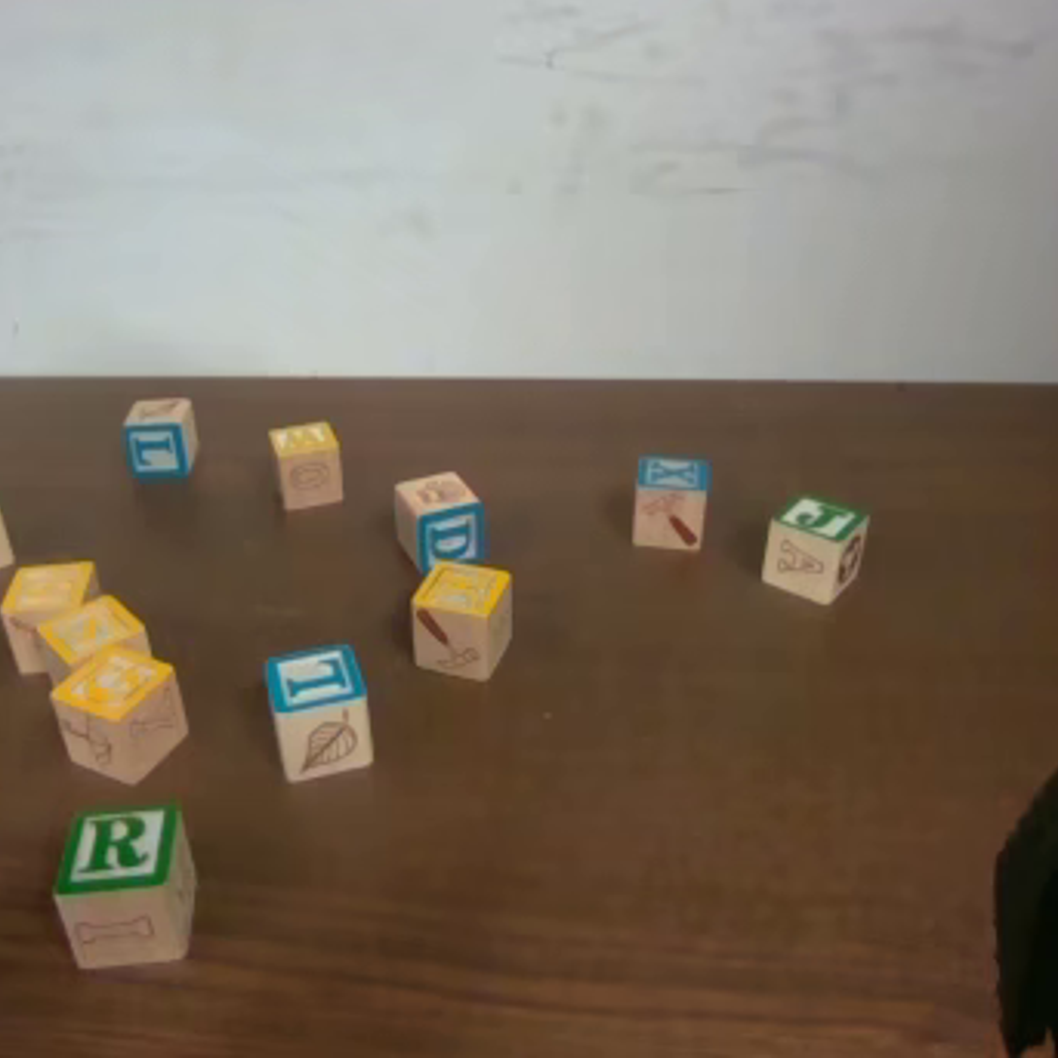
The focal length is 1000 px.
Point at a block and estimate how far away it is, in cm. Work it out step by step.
Location: (121, 892)
Endpoints: (118, 813), (132, 963)
Size in the image = sqrt((132 - 118)^2 + (963 - 813)^2) = 151 px
Real size: about 4.1 cm
Depth = focal length * real size / size in the image = 1000 * 4.1 / 151 = 27.2 cm
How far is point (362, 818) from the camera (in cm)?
32.2
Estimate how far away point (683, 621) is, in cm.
40.8
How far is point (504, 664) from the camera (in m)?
0.39
